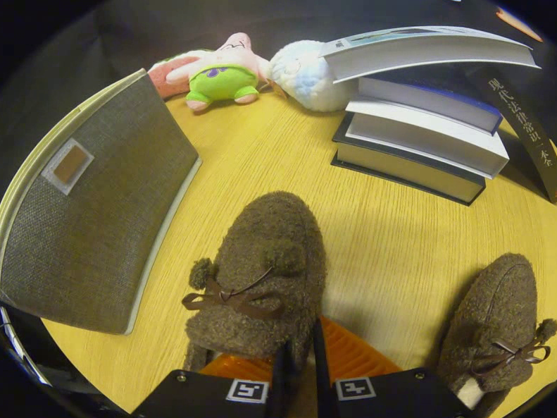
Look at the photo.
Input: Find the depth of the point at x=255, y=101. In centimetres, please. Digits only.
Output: 38.9
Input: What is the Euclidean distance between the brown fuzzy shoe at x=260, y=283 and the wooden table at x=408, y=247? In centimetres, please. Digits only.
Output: 14.0
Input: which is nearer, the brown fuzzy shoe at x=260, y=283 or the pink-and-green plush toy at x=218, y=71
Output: brown fuzzy shoe
